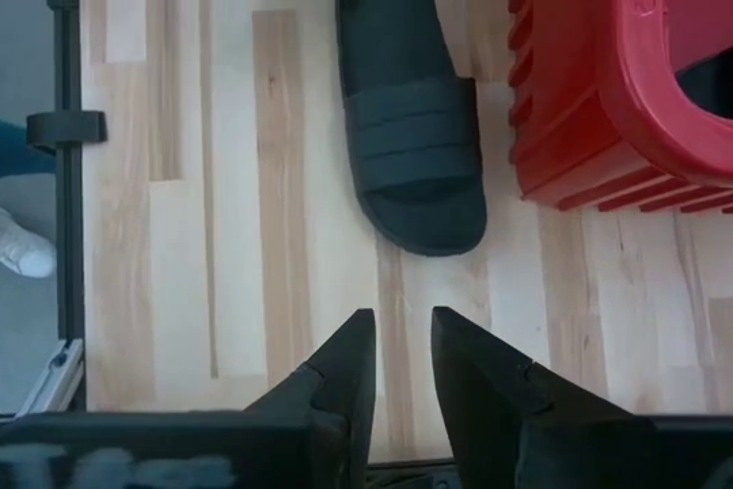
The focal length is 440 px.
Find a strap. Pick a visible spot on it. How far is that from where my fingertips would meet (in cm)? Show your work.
Where the fingertips would meet: pixel (405, 322), depth ≈ 10.9 cm
Strap: pixel (410, 121), depth ≈ 29.8 cm
Ahead = object depth − fingertip depth = 29.8 − 10.9 = 18.9 cm
Right of the fingertips ≈ 2.2 cm
Down from the fingertips ≈ -10.3 cm
Total distance = √(ahead² + right² + down²) = √(18.9² + 2.2² + (-10.3)²) = 21.6 cm
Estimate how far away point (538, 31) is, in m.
0.293
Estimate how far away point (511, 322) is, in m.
0.347
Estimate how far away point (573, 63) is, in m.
0.234
